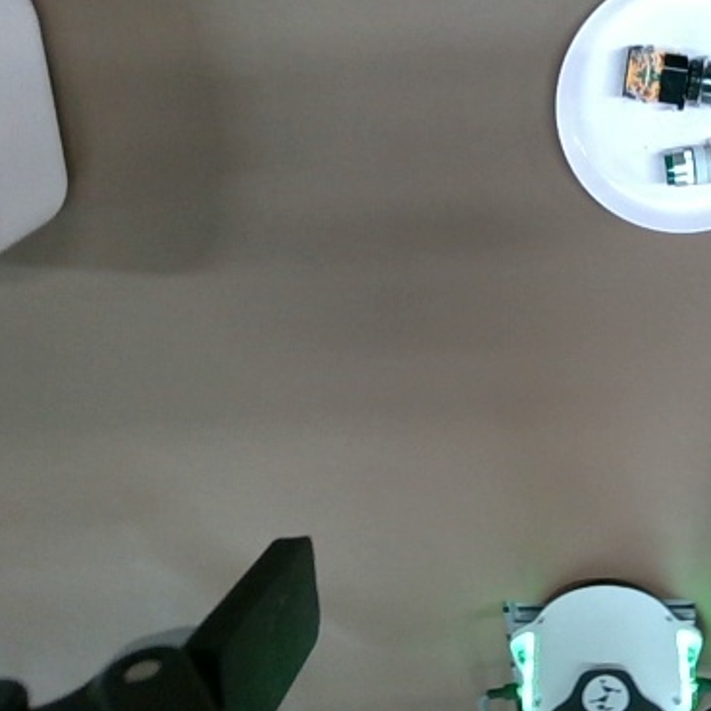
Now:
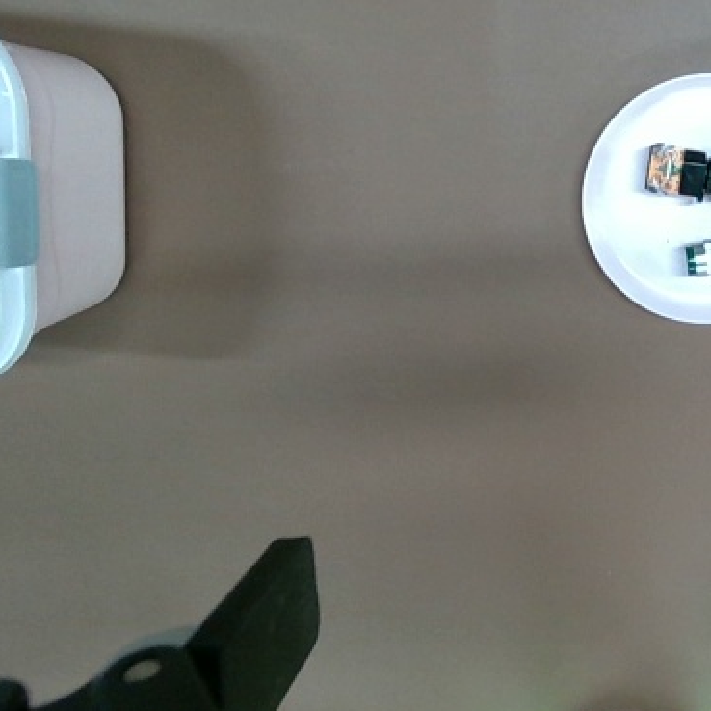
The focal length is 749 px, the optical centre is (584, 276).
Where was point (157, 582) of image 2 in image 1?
[148, 485]
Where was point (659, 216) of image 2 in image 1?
[638, 122]
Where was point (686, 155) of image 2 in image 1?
[667, 59]
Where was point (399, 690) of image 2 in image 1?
[393, 569]
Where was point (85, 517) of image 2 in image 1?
[66, 428]
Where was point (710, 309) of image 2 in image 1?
[689, 217]
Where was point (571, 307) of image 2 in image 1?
[546, 215]
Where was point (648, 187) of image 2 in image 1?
[626, 94]
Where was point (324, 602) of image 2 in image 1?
[315, 497]
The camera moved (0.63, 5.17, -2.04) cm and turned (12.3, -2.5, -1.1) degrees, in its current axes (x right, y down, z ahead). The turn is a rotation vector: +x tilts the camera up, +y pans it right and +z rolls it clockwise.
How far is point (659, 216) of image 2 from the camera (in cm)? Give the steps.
In image 1: (638, 122)
Lens distortion: small
Corrected for the turn = (638, 122) rotated by (-12.3, 2.5, 1.1) degrees = (671, 286)
Parallax in y = 286 − 216 = 70 px
Pixels from centre = 286 − 276 = 10 px
Depth = (focal length × move down − pixels from centre × move ahead) ÷ parallax = (749 × 5.17 − 10 × (-2.04)) ÷ 70 = (3872.33 − (-20.4)) ÷ 70 = 3892.73 ÷ 70 = 55.6 cm
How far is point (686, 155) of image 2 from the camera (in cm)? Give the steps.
In image 1: (667, 59)
Lens distortion: small
Corrected for the turn = (667, 59) rotated by (-12.3, 2.5, 1.1) degrees = (699, 227)
Parallax in y = 227 − 155 = 72 px
Pixels from centre = 227 − 276 = -49 px
Depth = (focal length × move down − pixels from centre × move ahead) ÷ parallax = (749 × 5.17 − (-49) × (-2.04)) ÷ 72 = (3872.33 − 99.96) ÷ 72 = 3772.37 ÷ 72 = 52.4 cm
